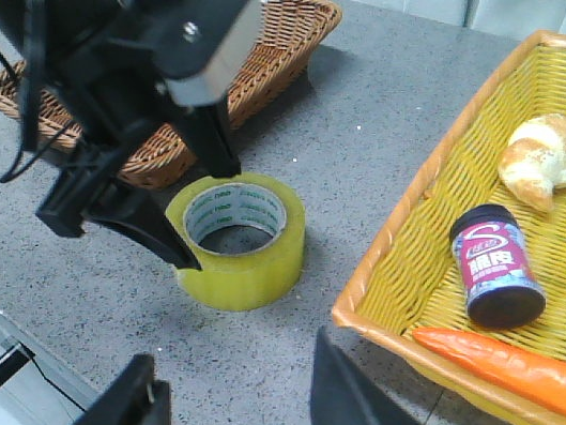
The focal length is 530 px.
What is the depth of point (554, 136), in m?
0.428
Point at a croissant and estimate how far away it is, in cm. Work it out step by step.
Position in the image: (535, 166)
Endpoints: (535, 118), (535, 208)
Size in the image = 208 - 118 = 90 px
Real size ≈ 7.8 cm
Distance from the camera = focal length * real size / size in the image = 530 * 7.8 / 90 = 45.9 cm
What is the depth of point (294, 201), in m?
0.417
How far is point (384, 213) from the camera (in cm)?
46.7
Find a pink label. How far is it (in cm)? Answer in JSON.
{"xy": [488, 248], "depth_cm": 36.2}
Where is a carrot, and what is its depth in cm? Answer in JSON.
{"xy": [537, 377], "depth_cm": 31.2}
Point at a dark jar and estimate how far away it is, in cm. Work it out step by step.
Position in the image: (506, 299)
Endpoints: (474, 208), (513, 327)
Size in the image = sqrt((513 - 474)^2 + (327 - 208)^2) = 125 px
Real size ≈ 8.8 cm
Distance from the camera = focal length * real size / size in the image = 530 * 8.8 / 125 = 37.3 cm
